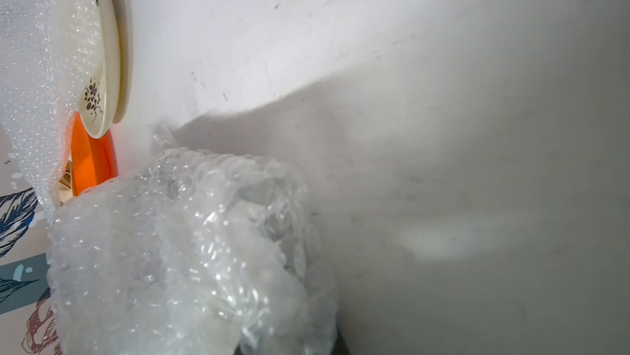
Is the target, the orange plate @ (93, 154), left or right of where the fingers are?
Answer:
left
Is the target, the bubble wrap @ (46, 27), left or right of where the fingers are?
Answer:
left
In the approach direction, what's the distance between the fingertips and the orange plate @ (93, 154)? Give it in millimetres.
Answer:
190
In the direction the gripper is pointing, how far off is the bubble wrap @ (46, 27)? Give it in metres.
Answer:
0.211
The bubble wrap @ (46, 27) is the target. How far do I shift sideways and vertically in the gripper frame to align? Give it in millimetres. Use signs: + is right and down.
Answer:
[-234, -89]
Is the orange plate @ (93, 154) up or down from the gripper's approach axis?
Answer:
down
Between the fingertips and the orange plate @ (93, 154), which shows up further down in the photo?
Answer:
the fingertips
